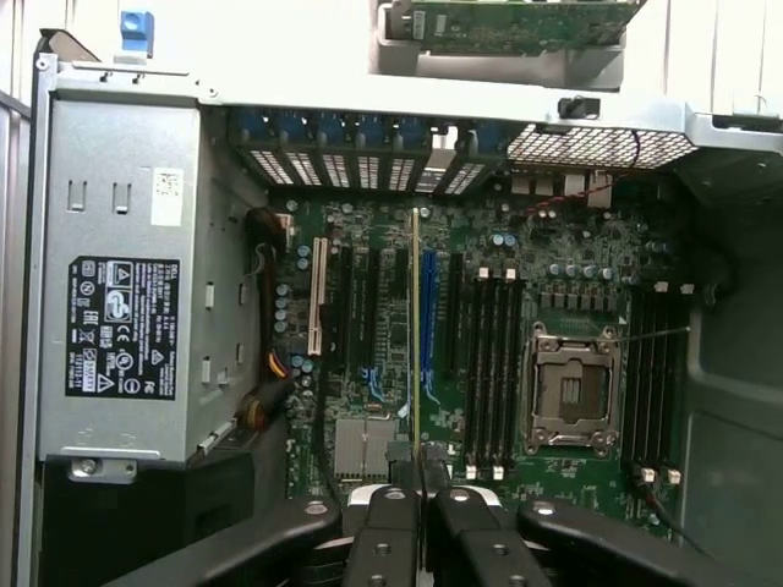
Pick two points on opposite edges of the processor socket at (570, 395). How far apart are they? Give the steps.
True size: about 8.3 cm
Opposite edges: (569, 446), (573, 338)
Size in pixels = sqrt((573 - 569)^2 + (446 - 338)^2) = 108 px
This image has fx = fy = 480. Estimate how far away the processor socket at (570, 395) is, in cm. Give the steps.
Distance from the camera = focal length * true size / size in pixels = 480 * 8.3 / 108 = 36.9 cm
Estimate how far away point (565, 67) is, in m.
0.383
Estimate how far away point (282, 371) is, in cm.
32.8
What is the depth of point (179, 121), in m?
0.217
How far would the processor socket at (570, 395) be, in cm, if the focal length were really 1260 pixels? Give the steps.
Distance from the camera = focal length * true size / size in pixels = 1260 * 8.3 / 108 = 96.8 cm
